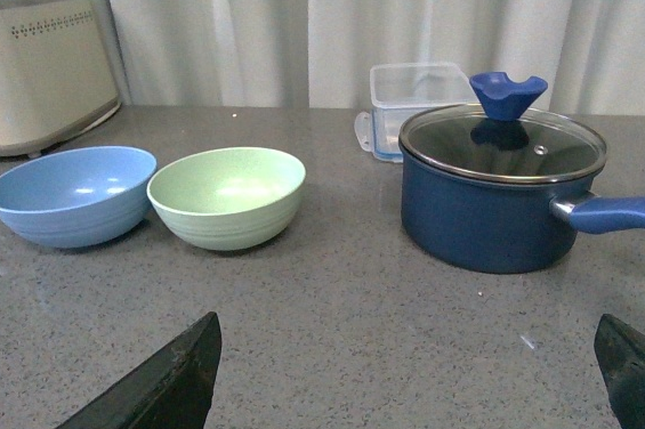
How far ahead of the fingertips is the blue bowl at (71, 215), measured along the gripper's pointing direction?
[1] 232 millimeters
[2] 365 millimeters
1
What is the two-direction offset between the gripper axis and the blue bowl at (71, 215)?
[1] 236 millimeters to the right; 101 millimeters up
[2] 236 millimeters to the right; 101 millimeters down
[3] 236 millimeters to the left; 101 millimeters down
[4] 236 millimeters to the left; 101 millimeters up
3
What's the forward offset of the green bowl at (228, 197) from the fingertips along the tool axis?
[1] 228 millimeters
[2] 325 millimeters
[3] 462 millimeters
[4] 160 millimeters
2
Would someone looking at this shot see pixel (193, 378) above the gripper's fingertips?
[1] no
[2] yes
1
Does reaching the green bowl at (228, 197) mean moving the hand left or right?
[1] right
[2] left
2
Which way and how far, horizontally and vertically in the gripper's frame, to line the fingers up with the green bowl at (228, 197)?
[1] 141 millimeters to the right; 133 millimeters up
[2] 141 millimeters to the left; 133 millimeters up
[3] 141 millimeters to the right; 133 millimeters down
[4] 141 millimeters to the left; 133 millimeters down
4
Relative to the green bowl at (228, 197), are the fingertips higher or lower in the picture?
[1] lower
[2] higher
1
